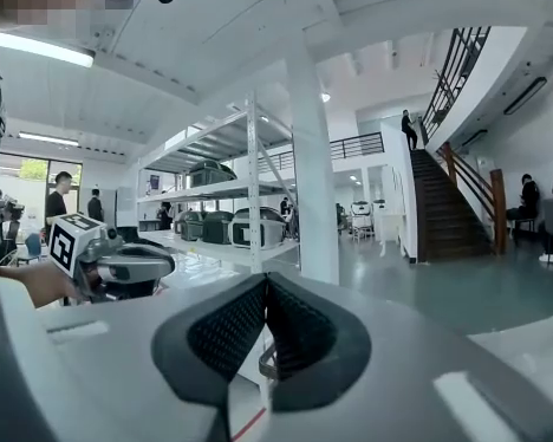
For this image, is the spot at pixel (x=193, y=141) less than 0.81 metres away from the camera? Reply YES or NO. NO
What's the camera's distance to the spot at pixel (x=163, y=83)? Roughly is fine. about 1.5 metres
Please tell me the depth of the spot at pixel (x=267, y=63) as seen from the camera. Roughly is fine. about 1.4 metres
What's the distance from my viewpoint to the spot at pixel (x=148, y=167)? Roughly is fine. about 1.8 metres
